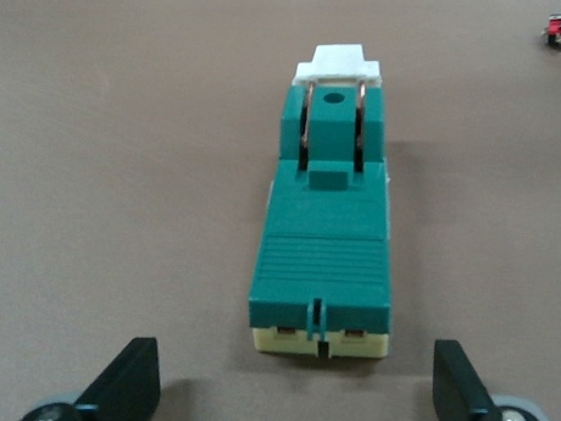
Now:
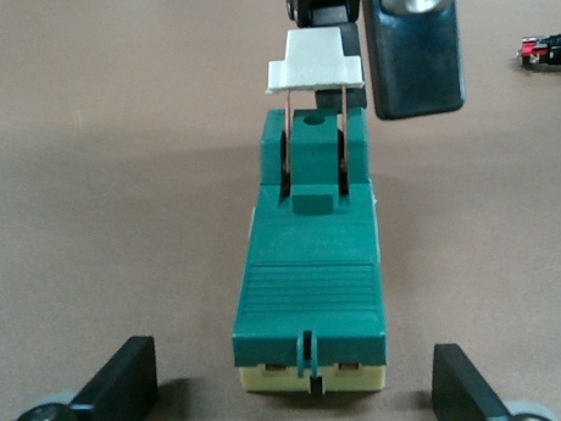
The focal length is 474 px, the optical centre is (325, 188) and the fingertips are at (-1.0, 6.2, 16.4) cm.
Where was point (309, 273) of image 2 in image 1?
[321, 246]
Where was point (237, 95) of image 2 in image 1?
[261, 64]
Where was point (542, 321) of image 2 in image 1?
[541, 302]
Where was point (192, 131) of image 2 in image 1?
[216, 100]
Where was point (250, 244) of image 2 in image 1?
[268, 215]
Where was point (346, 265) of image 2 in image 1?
[357, 240]
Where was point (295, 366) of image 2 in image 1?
[305, 330]
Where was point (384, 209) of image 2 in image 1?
[397, 187]
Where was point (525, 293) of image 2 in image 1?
[527, 275]
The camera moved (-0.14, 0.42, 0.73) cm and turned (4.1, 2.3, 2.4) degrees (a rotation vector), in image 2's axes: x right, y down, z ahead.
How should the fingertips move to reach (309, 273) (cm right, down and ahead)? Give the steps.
In image 1: (321, 246)
Lens distortion: small
Without the rotation = (321, 246) rotated by (-4.1, -2.3, -2.4) degrees = (305, 281)
Disparity in y = 281 − 273 = 8 px, too small to triangulate
Depth ≈ 14.8 cm
Right of the camera = (x − centre x) × depth ÷ focal length = (309 − 325) × 14.8 ÷ 474 = -0.5 cm
Down from the camera = (y − centre y) × depth ÷ focal length = (273 − 188) × 14.8 ÷ 474 = 2.7 cm
Offset = (right, down, depth) − fingertips = (-0.5, 2.7, 14.8) − (-1.0, 6.2, 16.4) = (0.5, -3.5, -1.6) cm
Would closing now pinch that exact spot? no
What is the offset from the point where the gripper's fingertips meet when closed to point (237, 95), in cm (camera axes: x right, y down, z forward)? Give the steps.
In image 1: (261, 64)
Lens distortion: small
Without the rotation = (261, 64) rotated by (-4.1, -2.3, -2.4) degrees = (238, 102)
Disparity in y = 102 − 95 = 7 px, too small to triangulate
Depth ≈ 32.5 cm
Right of the camera = (x − centre x) × depth ÷ focal length = (237 − 325) × 32.5 ÷ 474 = -6.0 cm
Down from the camera = (y − centre y) × depth ÷ focal length = (95 − 188) × 32.5 ÷ 474 = -6.4 cm
Offset = (right, down, depth) − fingertips = (-6.0, -6.4, 32.5) − (-1.0, 6.2, 16.4) = (-5.0, -12.6, 16.1) cm
Would closing now pinch that exact spot? no
